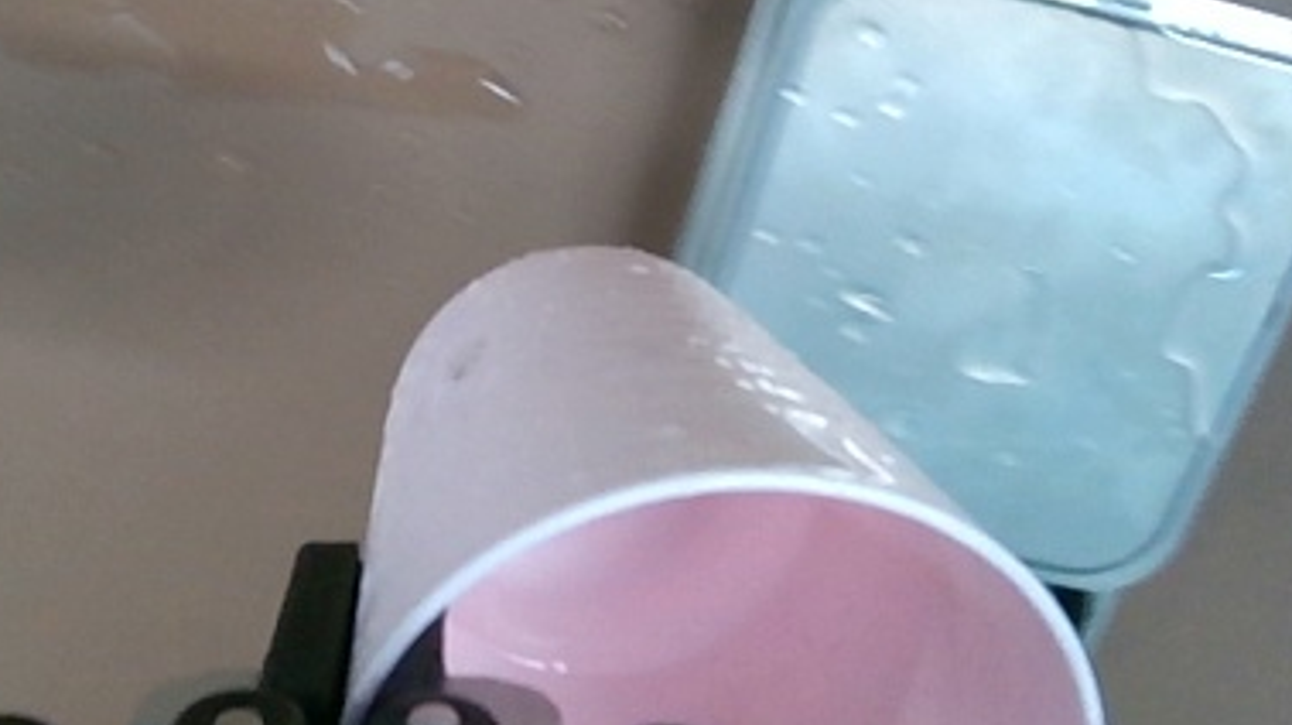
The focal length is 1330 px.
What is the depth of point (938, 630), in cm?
15.6
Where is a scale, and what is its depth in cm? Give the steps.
Position in the image: (1057, 261)
Opposite edges: (722, 106), (1267, 367)
Span in the image = √((1267 − 722)² + (367 − 106)²) = 604 px
Physical span ≈ 14.9 cm
Distance = focal length × physical span / span in the image = 1330 × 14.9 / 604 = 32.8 cm
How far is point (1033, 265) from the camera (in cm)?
31.1
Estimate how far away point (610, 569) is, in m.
0.204
